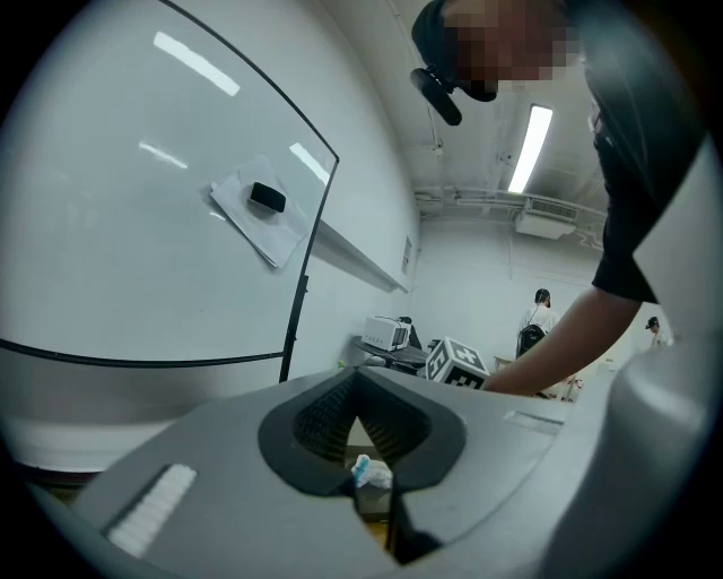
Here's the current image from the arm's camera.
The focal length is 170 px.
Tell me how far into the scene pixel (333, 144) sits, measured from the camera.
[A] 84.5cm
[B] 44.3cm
A
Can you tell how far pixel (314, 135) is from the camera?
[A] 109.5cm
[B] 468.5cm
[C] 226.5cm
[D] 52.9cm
D
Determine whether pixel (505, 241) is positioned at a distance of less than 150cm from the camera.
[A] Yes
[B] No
B
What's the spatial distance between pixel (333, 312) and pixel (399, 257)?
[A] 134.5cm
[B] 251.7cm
A
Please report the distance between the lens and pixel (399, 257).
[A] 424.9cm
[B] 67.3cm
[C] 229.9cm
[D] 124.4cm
C
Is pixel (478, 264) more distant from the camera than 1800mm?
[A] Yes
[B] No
A
